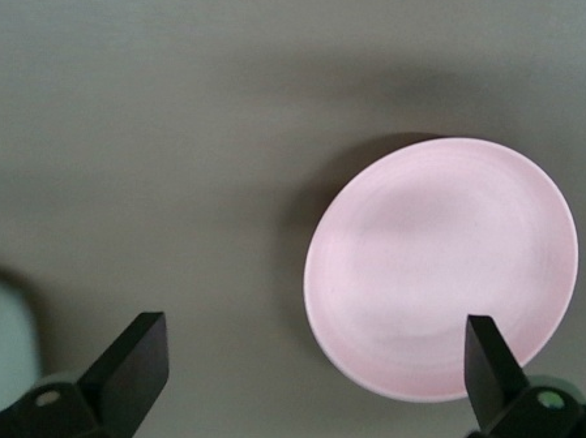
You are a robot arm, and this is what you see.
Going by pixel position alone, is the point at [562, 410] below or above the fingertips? Below.
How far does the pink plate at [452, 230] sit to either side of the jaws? Right by 0.087 metres.
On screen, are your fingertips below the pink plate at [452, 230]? Yes.
